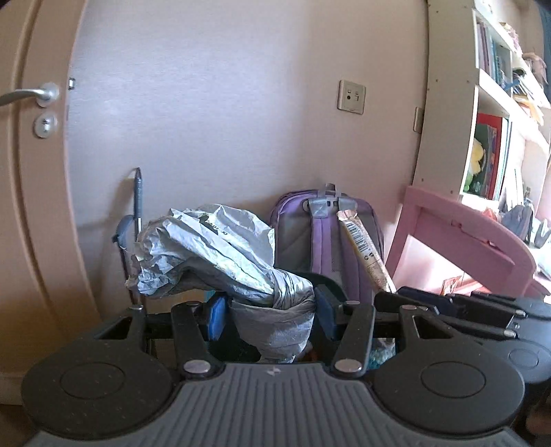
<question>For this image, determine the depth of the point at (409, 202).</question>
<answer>29.1 inches, roughly.</answer>
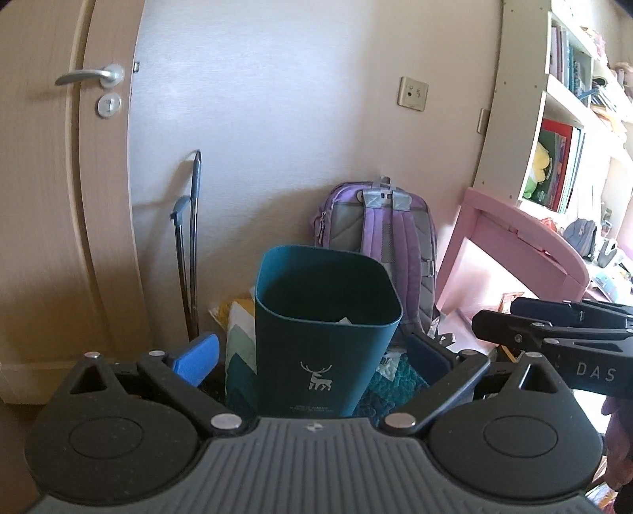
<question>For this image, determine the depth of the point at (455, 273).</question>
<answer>35.9 inches, roughly.</answer>
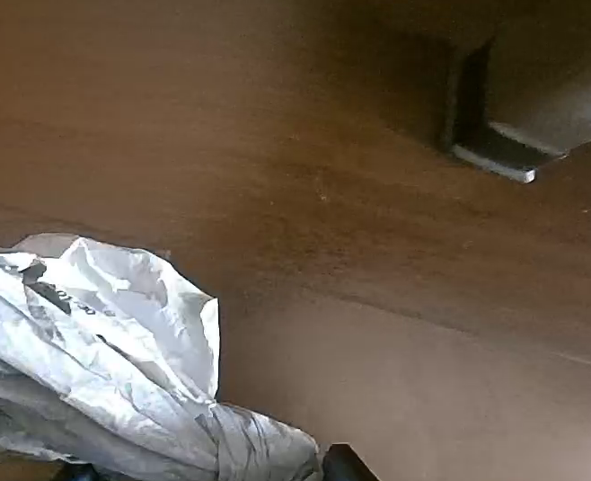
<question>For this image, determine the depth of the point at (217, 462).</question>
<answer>5.1 inches, roughly.</answer>
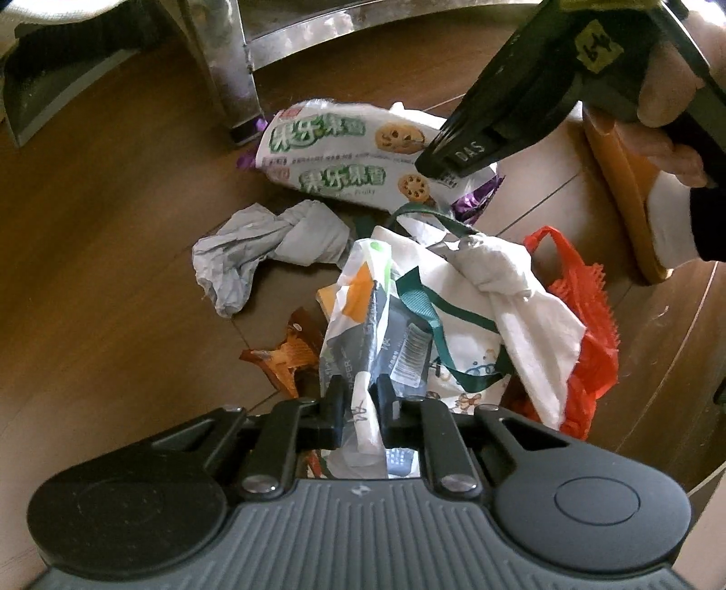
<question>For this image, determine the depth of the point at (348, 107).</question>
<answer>7.6 inches, roughly.</answer>
